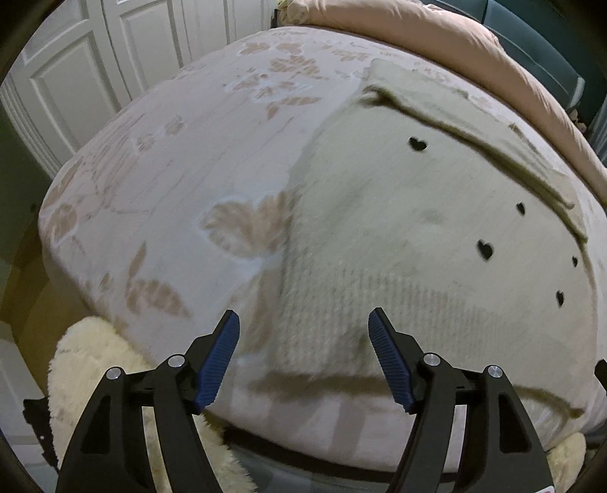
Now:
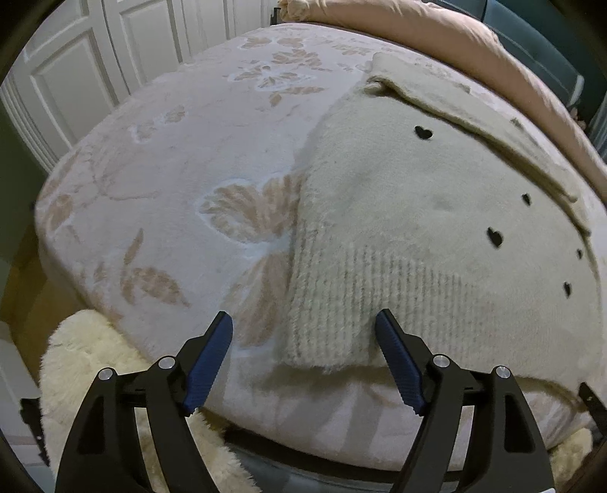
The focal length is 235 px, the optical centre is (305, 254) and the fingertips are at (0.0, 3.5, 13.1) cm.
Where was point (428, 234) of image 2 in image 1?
[416, 249]
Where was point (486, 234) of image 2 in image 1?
[476, 246]
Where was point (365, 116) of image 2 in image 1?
[360, 128]
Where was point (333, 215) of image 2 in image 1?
[323, 233]
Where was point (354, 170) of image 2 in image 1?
[346, 187]
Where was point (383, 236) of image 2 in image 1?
[371, 252]
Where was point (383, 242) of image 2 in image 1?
[371, 259]
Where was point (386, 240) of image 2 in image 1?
[374, 256]
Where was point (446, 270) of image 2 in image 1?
[433, 284]
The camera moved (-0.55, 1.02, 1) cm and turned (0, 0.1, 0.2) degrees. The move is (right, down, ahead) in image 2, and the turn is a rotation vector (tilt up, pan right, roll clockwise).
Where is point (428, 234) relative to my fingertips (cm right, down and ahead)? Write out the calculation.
Same point in image 1: (416, 249)
Lens distortion: too large to triangulate
Estimated depth ≈ 14.9 cm
Right of the camera ≈ 8.7 cm
Down from the camera ≈ -1.5 cm
From the fingertips = (right, down, depth) − fingertips = (8.7, -1.5, 14.9) − (0.0, 3.5, 13.1) = (8.7, -5.0, 1.8) cm
Between the fingers? no
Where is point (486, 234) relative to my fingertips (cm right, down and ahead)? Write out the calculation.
Same point in image 1: (476, 246)
Lens distortion: too large to triangulate
Estimated depth ≈ 15.6 cm
Right of the camera ≈ 15.5 cm
Down from the camera ≈ -1.8 cm
From the fingertips = (right, down, depth) − fingertips = (15.5, -1.8, 15.6) − (0.0, 3.5, 13.1) = (15.5, -5.3, 2.5) cm
Between the fingers? no
